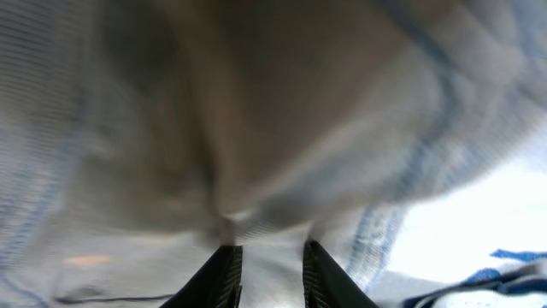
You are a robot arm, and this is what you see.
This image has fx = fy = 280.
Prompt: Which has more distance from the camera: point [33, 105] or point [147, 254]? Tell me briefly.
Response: Of point [147, 254] and point [33, 105], the more distant from the viewpoint is point [147, 254].

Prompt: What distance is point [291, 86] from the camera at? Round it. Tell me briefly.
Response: In this image, the depth of point [291, 86] is roughly 7 cm.

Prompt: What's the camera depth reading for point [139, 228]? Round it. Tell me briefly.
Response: Point [139, 228] lies at roughly 9 cm from the camera.

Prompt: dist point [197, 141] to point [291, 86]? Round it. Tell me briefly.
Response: As the crow flies, point [197, 141] to point [291, 86] is 3 cm.

